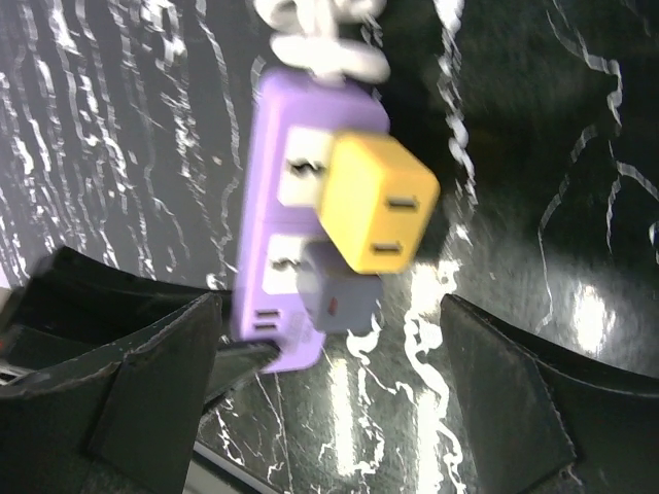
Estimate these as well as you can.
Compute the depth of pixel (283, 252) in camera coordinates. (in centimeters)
18.4 cm
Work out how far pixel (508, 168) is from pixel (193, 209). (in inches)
8.7 in
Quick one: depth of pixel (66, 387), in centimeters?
6.8 cm
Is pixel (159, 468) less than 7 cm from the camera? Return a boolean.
false
